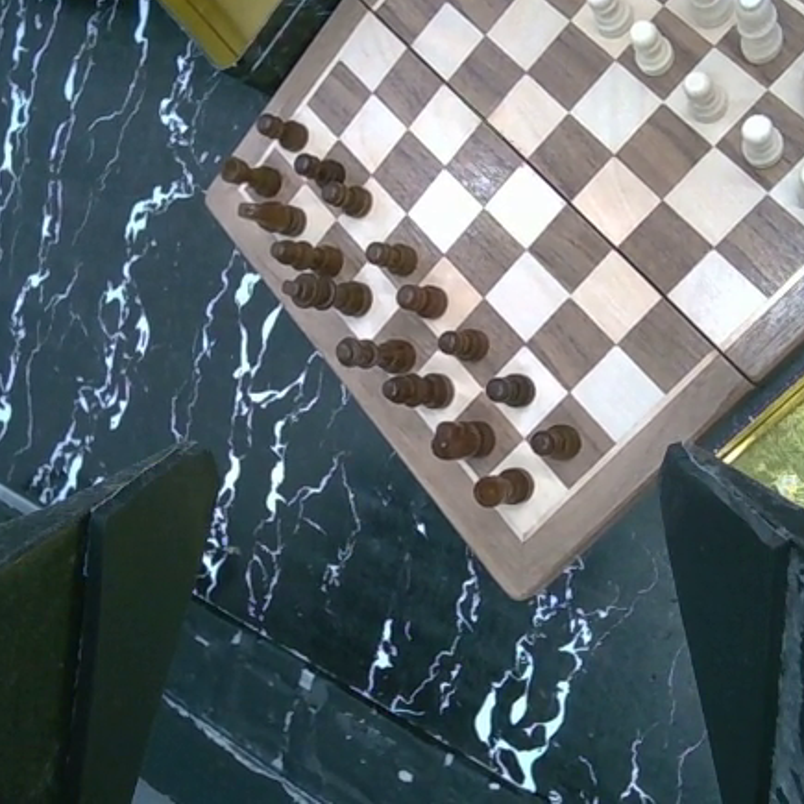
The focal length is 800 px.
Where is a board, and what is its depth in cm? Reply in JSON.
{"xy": [638, 383], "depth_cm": 34.1}
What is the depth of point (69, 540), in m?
0.10
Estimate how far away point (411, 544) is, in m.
0.42
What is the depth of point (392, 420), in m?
0.40
